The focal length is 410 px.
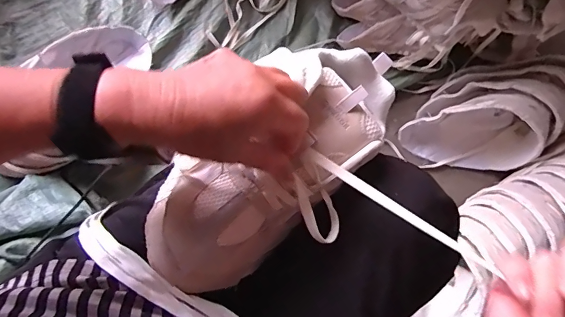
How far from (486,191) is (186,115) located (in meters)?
0.580

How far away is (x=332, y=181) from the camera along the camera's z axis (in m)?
0.339

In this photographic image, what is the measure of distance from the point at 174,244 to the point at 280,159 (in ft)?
0.373

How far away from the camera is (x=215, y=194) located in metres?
0.333

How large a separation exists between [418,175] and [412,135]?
0.423m

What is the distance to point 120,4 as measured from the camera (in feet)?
2.738

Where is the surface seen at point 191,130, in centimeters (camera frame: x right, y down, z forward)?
(-5.9, -1.8, 26.4)

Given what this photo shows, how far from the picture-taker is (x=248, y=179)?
33.4 centimetres

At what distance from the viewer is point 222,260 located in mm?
343

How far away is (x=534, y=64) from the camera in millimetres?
680

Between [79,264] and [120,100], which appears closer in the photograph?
[120,100]

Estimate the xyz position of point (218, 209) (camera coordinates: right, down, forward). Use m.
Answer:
(-0.051, 0.041, 0.326)

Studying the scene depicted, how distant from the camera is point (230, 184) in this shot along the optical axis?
0.335m

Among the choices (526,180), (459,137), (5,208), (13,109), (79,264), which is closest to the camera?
(13,109)

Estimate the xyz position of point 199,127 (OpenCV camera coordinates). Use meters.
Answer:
(-0.054, -0.020, 0.263)

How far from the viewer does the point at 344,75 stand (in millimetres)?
378

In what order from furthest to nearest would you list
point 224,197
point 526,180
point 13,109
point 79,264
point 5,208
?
1. point 526,180
2. point 5,208
3. point 79,264
4. point 224,197
5. point 13,109

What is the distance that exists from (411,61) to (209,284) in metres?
0.578

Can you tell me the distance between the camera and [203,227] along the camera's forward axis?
32.4 centimetres

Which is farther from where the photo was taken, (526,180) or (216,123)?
(526,180)

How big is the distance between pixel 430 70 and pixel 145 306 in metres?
0.654

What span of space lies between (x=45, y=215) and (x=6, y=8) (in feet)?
1.505

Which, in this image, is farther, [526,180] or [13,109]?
[526,180]
